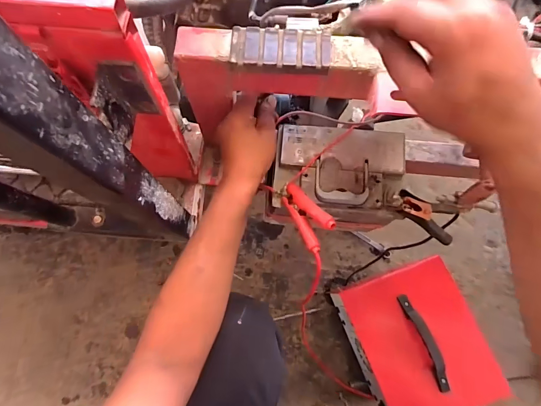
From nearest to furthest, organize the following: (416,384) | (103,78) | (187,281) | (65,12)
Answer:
(65,12) → (103,78) → (187,281) → (416,384)

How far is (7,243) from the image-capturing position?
2.718 ft

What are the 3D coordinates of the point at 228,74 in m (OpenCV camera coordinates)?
(-0.048, -0.145, 0.377)

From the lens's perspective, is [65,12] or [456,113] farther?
[456,113]

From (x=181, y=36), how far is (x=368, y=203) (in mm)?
313

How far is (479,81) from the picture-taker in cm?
23.3

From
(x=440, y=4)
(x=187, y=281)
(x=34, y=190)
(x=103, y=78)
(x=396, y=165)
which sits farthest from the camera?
(x=34, y=190)

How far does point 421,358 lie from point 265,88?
1.962 feet

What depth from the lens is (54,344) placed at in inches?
30.86

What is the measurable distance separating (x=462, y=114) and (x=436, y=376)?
603 mm

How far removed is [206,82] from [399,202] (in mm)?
294

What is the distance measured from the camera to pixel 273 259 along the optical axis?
0.859 meters

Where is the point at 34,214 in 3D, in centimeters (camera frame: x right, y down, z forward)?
(-34.2, 1.7, 45.7)

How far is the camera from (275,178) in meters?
0.482

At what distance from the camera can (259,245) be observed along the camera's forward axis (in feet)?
2.837

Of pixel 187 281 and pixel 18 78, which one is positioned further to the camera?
pixel 187 281

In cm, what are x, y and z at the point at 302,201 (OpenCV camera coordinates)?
(3.9, -0.1, 43.2)

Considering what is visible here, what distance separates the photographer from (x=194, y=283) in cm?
39.3

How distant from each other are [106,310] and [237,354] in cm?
51.0

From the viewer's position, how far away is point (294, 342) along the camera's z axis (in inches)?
32.58

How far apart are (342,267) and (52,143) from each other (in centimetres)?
78.9

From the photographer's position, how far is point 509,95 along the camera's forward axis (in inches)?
9.49

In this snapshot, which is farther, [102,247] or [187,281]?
[102,247]
